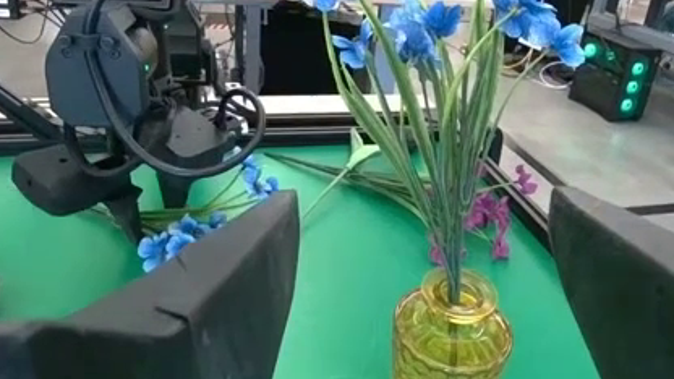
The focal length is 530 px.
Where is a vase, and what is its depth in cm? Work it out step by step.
Location: (451, 344)
Opposite edges: (392, 345), (510, 348)
Size in pixels = √((510 - 392)² + (348 - 345)²) = 118 px
Real size ≈ 6.9 cm
Depth = focal length × real size / size in pixels = 530 × 6.9 / 118 = 31.0 cm
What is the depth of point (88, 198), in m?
0.383
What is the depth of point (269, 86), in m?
2.635
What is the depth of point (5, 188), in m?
0.537
